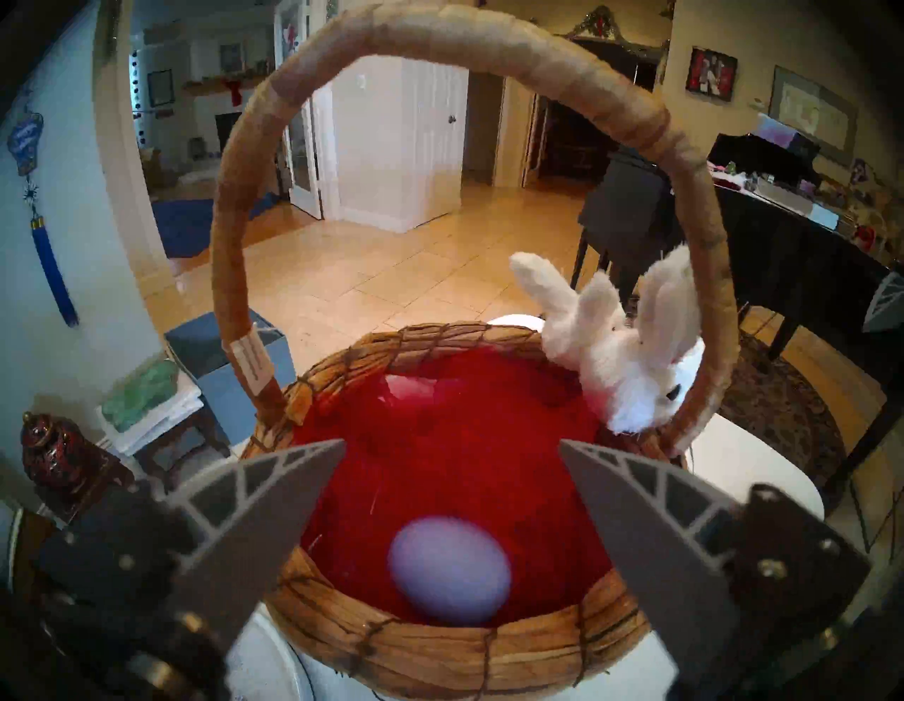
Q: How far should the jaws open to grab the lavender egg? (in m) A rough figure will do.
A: 0.05 m.
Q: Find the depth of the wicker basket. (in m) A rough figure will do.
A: 0.10 m.
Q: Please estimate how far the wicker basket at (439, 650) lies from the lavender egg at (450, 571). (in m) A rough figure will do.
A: 0.03 m.
